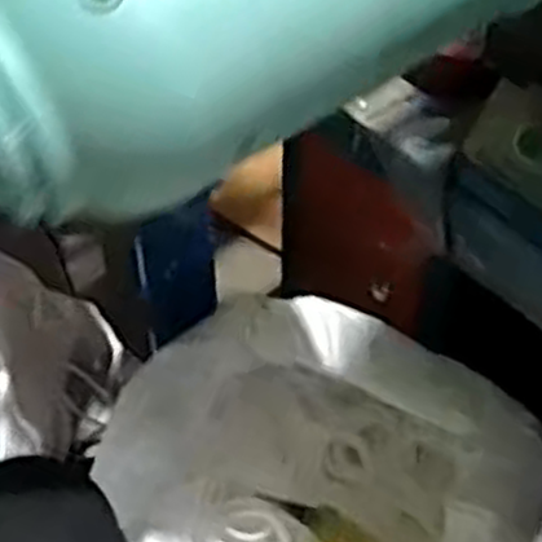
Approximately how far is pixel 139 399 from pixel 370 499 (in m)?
0.239

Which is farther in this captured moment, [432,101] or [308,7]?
[432,101]

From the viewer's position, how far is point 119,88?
38.6 cm

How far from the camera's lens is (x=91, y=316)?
1247 millimetres

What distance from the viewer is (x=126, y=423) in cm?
78.7

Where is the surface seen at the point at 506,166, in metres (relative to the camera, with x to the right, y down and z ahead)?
(0.184, -0.081, 0.759)

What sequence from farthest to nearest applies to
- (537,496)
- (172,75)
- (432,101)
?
(432,101) → (537,496) → (172,75)

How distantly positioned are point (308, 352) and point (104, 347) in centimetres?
45.0

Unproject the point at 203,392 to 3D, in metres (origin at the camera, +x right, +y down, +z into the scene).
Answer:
(-0.054, 0.097, 0.811)

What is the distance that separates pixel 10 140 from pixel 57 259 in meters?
1.146

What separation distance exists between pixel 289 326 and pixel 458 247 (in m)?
0.161

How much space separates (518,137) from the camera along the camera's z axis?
74.6 cm

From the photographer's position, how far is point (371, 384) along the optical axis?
33.05 inches

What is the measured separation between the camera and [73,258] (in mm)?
1560

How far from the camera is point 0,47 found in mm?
385

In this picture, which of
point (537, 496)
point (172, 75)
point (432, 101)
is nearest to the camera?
point (172, 75)

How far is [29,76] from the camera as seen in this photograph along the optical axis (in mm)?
385

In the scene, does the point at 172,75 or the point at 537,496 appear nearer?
the point at 172,75

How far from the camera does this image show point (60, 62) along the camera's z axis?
0.382 m

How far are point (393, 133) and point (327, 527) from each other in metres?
0.331

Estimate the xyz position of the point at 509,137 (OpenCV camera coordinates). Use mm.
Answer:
(184, -103, 751)

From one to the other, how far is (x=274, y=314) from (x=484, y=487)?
219 millimetres

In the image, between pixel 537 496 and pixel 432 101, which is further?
pixel 432 101
